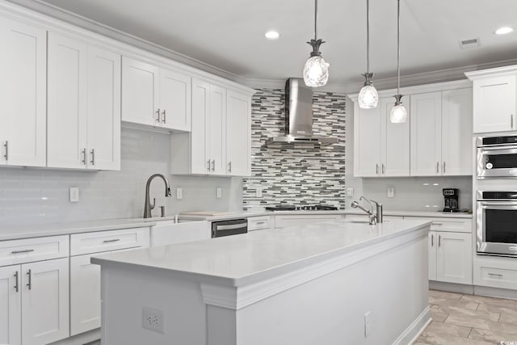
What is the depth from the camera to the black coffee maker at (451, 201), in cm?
517.2
